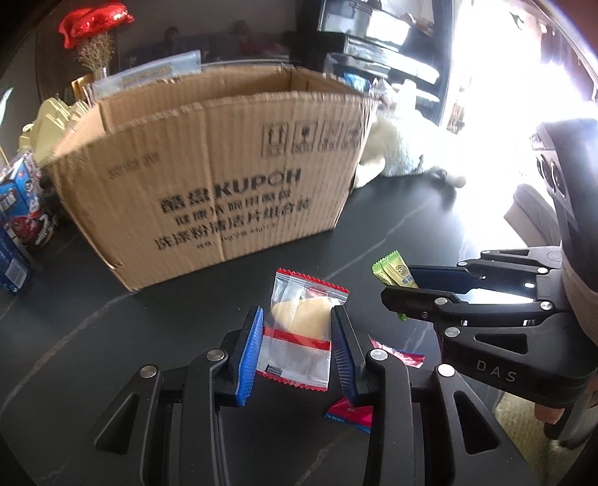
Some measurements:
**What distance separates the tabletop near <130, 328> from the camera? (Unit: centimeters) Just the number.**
16

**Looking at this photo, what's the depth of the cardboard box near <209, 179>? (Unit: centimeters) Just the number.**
13

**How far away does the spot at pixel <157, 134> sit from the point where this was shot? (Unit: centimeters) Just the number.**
9

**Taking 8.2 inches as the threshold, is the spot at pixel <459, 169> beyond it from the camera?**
yes

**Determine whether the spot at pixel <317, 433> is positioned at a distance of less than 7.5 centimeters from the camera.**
no

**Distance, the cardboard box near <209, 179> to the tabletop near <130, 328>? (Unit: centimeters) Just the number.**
15

